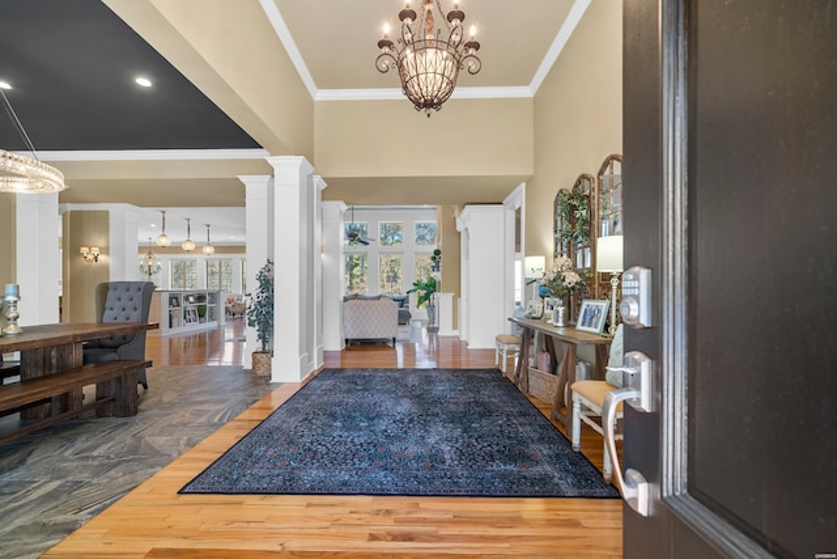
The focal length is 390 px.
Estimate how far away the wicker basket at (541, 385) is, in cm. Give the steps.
Endpoints: (543, 370), (543, 402)
Actual span: about 30.1 cm
Span in pixels = 402 - 370 = 32 px
Distance = focal length * actual span / span in pixels = 390 * 30.1 / 32 = 366.8 cm
